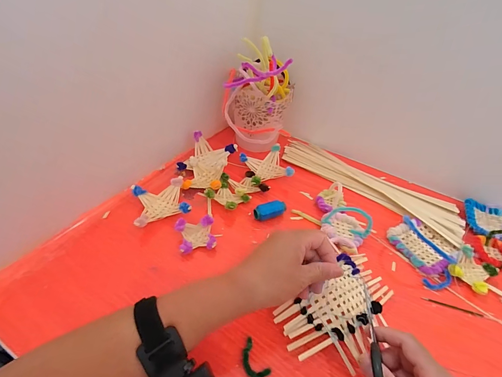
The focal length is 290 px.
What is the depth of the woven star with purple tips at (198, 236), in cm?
43.8
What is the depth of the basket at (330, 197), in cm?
52.0
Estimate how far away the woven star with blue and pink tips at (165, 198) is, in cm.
47.3
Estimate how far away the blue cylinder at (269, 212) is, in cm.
48.9
